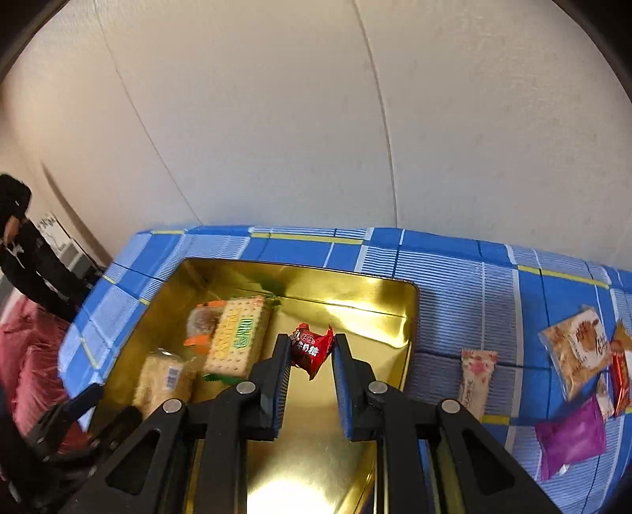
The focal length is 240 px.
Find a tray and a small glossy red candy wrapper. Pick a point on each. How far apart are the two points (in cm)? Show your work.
Tray: at (310, 470), depth ≈ 13.9 cm
Small glossy red candy wrapper: at (310, 348), depth ≈ 11.6 cm
Gap in the image plane ≈ 11.0 cm
Depth gap = 13.9 - 11.6 = 2.3 cm
Distance = √(gap in the image plane² + depth gap²) = √(11.0² + 2.3²) = 11.2 cm
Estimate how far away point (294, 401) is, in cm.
18.1
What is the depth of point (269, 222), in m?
0.403
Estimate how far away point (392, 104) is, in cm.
19.3
